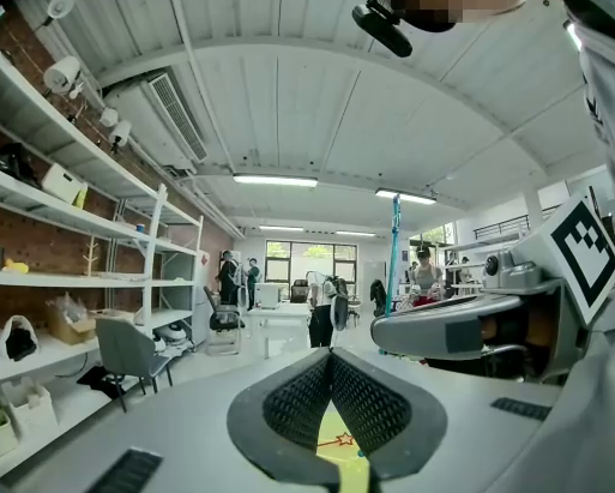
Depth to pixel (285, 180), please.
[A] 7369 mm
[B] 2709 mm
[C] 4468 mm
B
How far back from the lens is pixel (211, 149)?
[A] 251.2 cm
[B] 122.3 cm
A
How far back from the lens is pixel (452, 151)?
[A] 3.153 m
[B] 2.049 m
B
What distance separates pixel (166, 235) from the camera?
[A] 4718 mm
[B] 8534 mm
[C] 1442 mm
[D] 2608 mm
D
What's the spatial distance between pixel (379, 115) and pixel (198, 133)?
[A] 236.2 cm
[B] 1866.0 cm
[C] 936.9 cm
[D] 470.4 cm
A
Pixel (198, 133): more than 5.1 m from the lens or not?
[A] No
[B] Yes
A
